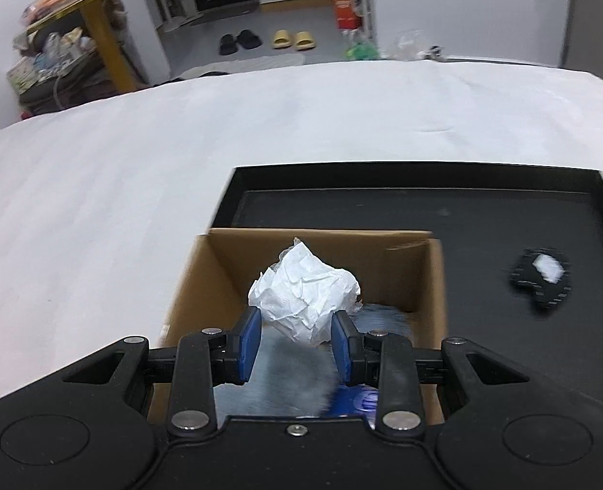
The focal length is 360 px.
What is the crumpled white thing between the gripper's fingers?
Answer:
A crumpled piece of paper
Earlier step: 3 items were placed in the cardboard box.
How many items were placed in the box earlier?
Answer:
3 items were placed in the box earlier.
Tell which is farther away: the spot at pixel (405,152) or the spot at pixel (249,63).
Answer:
the spot at pixel (249,63)
Depth estimate for the spot at pixel (333,48), please. [inches]
Answer:
65.8 inches
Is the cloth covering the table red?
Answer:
No, the cloth covering the table is white.
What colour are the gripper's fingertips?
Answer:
Blue
Is the spot at pixel (359,239) nearer to the camera than the spot at pixel (102,209), or the other way round?
Answer:
the spot at pixel (359,239)
